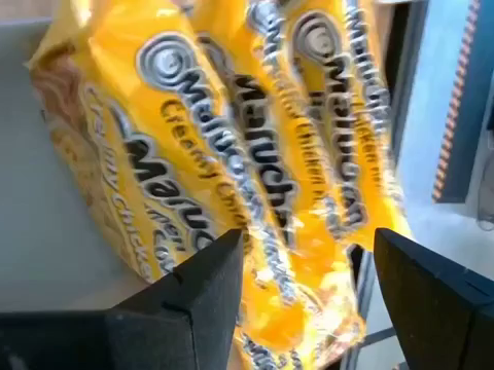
Operator: what is distance of the yellow Maruchan packet at pixel (331, 36) to the camera
A) 19 cm B) 5 cm C) 8 cm D) 12 cm
Robot: D) 12 cm
Operator: In the tool frame, what's the up-or-down component of the offset to the yellow Maruchan packet at pixel (331, 36) from the tool axis?
A) down by 6 cm B) up by 6 cm
Robot: B) up by 6 cm
